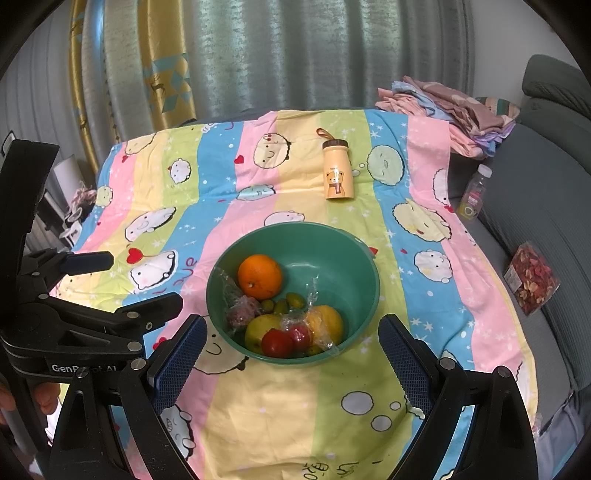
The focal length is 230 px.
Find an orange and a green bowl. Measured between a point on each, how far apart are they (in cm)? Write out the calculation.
Orange: pixel (259, 276), depth: about 30.3 cm
Green bowl: pixel (344, 244), depth: about 31.6 cm
Offset across the image: about 12.4 cm
Depth offset = 31.6 - 30.3 = 1.3 cm
Distance = sqrt(offset across the image^2 + depth offset^2) = sqrt(12.4^2 + 1.3^2) = 12.5 cm
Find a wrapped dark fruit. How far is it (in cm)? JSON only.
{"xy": [242, 314], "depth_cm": 26.9}
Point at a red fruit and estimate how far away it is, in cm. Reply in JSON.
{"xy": [277, 343], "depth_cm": 21.3}
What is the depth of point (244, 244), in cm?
32.5
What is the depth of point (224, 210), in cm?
53.8
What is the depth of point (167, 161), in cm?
57.0
